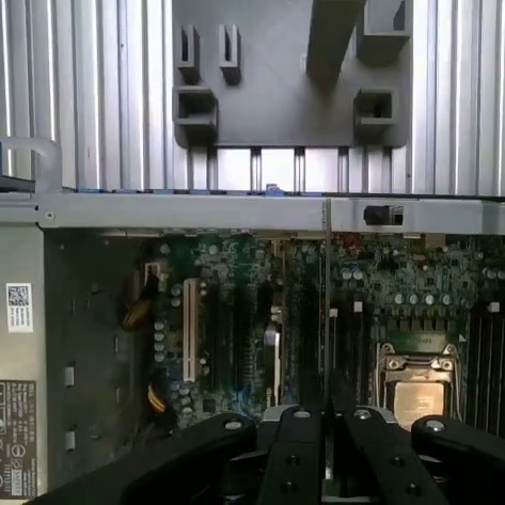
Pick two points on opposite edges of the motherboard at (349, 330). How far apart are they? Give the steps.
Actual size ≈ 27.6 cm
Edge pixels: (152, 331), (469, 330)
Apparent size = √((469 - 152)² + (331 - 330)²) = 317 px
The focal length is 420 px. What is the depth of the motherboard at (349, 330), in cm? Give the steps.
Distance = focal length · actual size / apparent size = 420 · 27.6 / 317 = 36.6 cm
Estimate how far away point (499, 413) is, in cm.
37.0
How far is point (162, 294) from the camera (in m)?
0.362
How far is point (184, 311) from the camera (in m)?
0.351
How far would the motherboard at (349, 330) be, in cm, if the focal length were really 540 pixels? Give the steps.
Distance = focal length · actual size / apparent size = 540 · 27.6 / 317 = 47.0 cm
